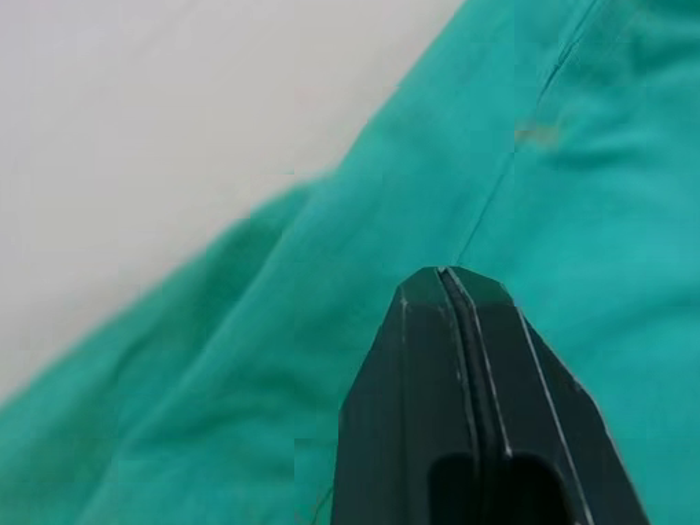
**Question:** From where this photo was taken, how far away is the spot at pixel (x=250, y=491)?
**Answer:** 3.5in.

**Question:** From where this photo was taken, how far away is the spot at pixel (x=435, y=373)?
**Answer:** 2.6in.

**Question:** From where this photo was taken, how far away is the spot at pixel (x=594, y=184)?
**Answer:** 4.7in.

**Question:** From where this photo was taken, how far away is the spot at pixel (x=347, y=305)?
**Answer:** 3.9in.

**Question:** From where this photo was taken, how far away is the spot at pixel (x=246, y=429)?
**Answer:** 3.7in.

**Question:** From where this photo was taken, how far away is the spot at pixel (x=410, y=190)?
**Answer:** 4.3in.

